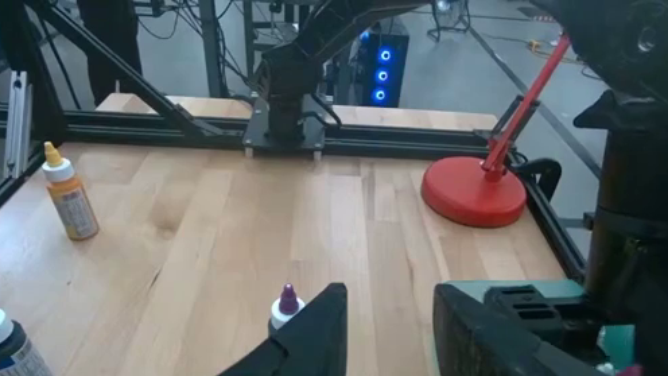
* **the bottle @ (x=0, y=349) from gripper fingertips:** 33.9 cm
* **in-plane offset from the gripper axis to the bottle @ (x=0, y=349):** 26.2 cm left / 12.9 cm down
